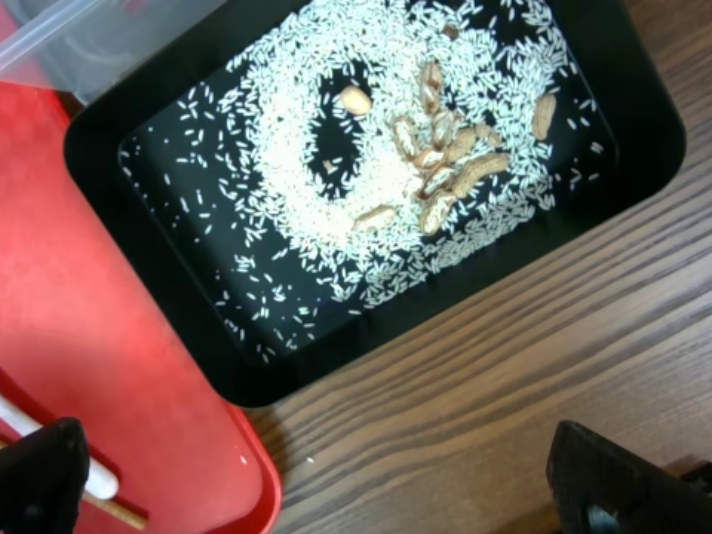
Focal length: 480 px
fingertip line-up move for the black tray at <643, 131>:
164 mm to the right, 33 mm up
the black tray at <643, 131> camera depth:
242 mm
